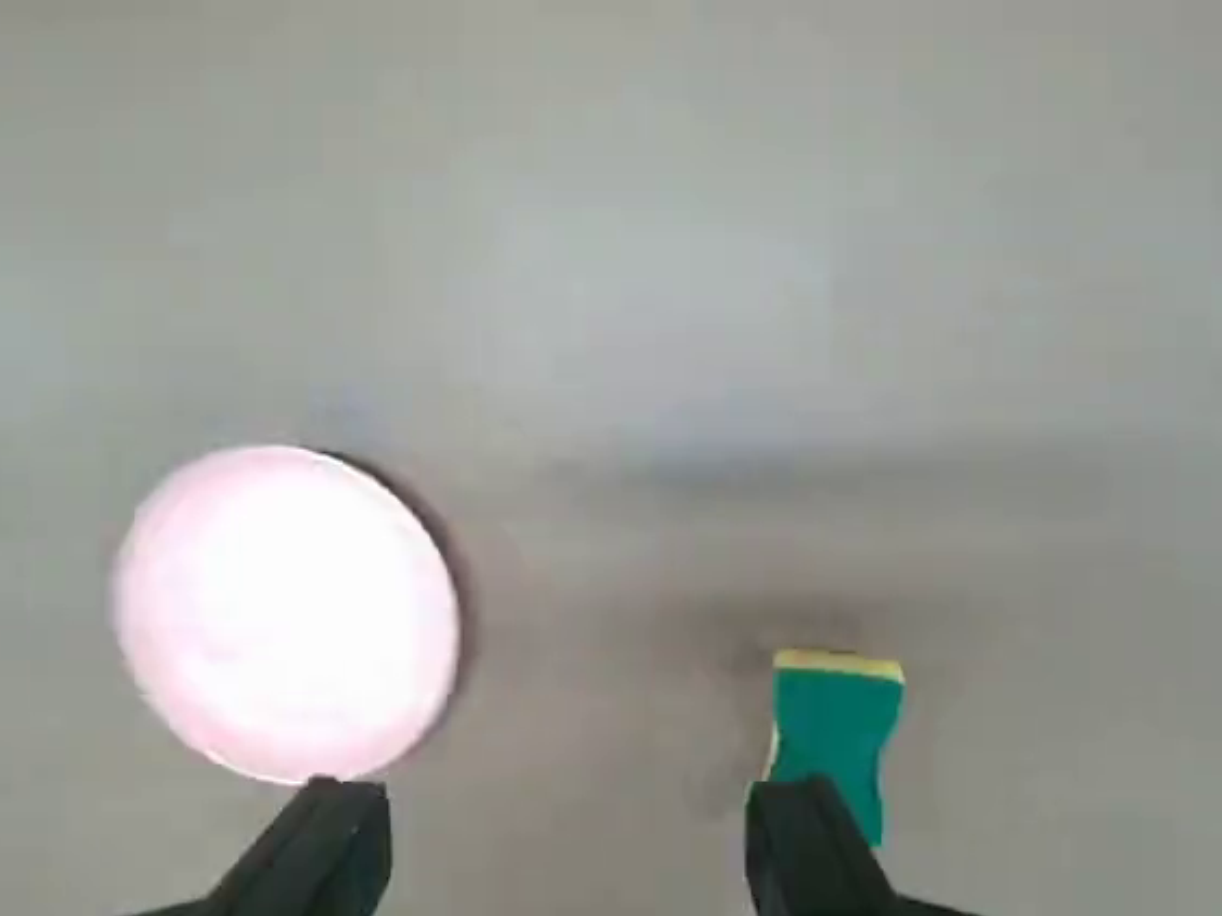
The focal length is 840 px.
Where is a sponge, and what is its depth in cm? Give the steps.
Location: (832, 728)
Edges: (772, 735), (882, 753)
Apparent span = sqrt((882 - 772)^2 + (753 - 735)^2) = 111 px
Real span: about 5.9 cm
Depth = focal length * real span / apparent span = 840 * 5.9 / 111 = 44.6 cm
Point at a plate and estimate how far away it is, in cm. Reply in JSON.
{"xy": [285, 613], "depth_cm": 49.0}
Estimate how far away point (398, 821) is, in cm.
50.9
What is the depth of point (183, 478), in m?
0.470
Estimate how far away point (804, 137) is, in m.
0.419
